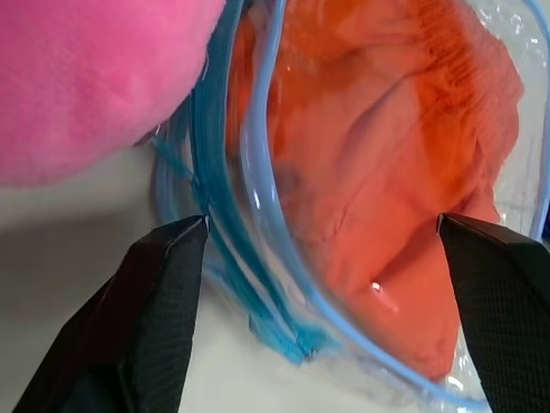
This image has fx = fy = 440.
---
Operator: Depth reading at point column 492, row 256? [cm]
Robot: Around 7.9 cm.
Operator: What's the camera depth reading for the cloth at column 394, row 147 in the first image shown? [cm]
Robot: Around 16.4 cm.
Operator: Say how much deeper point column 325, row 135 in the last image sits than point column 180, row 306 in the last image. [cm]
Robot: Around 6.3 cm.
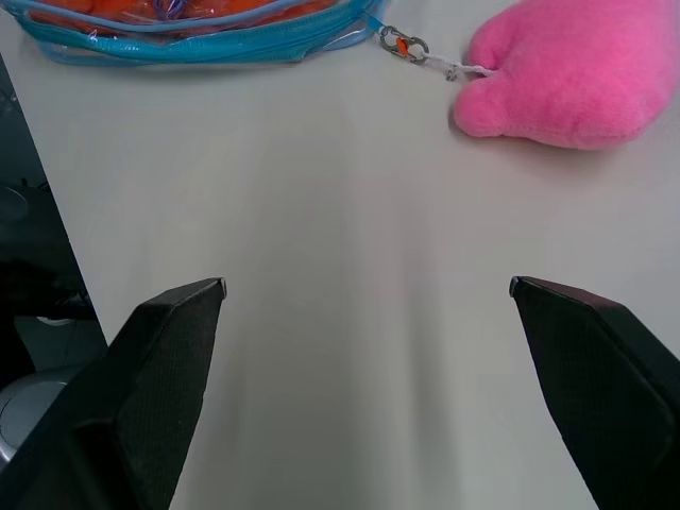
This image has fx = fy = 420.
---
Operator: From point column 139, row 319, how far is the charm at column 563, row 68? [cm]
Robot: Around 20.3 cm.
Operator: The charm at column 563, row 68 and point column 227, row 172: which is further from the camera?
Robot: Point column 227, row 172.
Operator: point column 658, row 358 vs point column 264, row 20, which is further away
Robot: Point column 264, row 20.
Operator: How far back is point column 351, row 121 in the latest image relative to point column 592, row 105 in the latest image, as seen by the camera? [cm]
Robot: Around 6.3 cm.
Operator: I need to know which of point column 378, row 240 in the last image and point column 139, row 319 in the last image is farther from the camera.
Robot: Point column 378, row 240 in the last image.
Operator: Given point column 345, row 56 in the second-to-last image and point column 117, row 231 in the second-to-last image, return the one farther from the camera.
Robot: Point column 345, row 56 in the second-to-last image.
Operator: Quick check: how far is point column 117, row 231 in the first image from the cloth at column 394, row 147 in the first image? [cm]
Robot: Around 10.2 cm.
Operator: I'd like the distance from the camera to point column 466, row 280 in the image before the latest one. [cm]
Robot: Around 9.1 cm.
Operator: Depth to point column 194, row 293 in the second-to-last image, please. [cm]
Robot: Around 9.5 cm.
